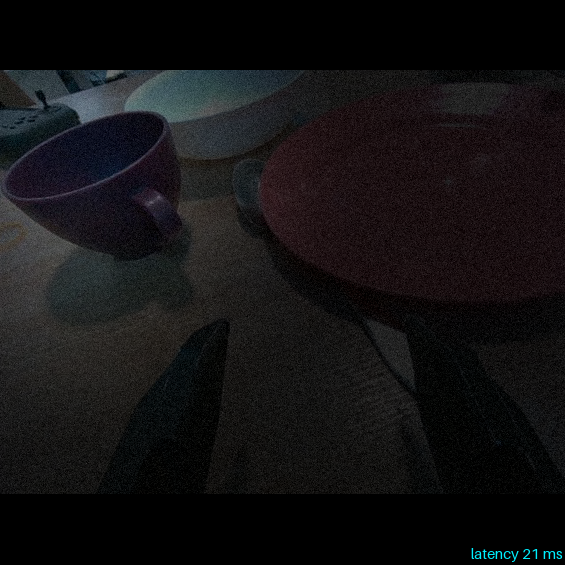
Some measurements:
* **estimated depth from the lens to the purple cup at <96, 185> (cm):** 17.6
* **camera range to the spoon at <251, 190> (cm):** 23.9
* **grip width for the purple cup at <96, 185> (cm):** 8.5
